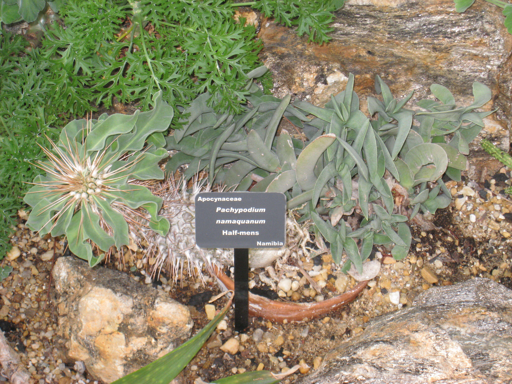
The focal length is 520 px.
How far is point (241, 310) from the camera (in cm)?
63.7
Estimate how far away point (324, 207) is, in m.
0.665
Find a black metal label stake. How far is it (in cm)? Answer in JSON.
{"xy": [240, 233], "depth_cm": 57.0}
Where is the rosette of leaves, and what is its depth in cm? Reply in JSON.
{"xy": [101, 180], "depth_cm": 54.7}
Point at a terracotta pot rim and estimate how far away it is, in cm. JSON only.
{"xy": [292, 308], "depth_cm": 66.1}
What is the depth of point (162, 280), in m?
0.704
